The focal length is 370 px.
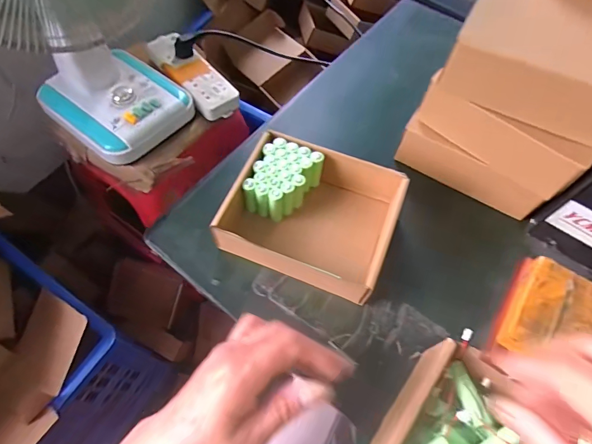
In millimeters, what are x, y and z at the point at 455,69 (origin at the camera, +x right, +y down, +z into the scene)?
(147, -141, 347)

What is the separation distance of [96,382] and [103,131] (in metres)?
0.510

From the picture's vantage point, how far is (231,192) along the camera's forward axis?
1.212 feet

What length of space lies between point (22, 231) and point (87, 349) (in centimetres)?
61.4

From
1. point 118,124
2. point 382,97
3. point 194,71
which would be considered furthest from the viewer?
point 194,71

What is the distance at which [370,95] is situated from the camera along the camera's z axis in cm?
55.4

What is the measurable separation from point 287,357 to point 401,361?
0.165 metres

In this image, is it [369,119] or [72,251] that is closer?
[369,119]

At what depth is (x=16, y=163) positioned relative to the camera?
1.030 m

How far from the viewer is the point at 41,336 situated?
0.676 m

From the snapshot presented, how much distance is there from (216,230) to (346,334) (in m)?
0.162

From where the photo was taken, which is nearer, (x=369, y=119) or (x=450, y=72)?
(x=450, y=72)

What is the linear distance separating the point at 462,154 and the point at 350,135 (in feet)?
0.613

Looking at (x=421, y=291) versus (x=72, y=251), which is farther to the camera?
(x=72, y=251)

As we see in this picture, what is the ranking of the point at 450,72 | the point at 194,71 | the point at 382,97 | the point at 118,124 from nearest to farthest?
the point at 450,72, the point at 382,97, the point at 118,124, the point at 194,71

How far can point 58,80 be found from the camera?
0.674m

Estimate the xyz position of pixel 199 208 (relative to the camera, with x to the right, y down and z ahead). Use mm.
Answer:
(-110, -15, 419)

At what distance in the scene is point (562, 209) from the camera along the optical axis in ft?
1.223

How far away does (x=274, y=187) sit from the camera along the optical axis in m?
0.380

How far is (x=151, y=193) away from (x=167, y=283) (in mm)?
315

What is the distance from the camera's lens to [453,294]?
0.422 meters

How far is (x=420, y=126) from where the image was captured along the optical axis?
41.5 centimetres

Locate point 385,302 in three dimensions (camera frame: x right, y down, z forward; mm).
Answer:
(90, 81, 376)
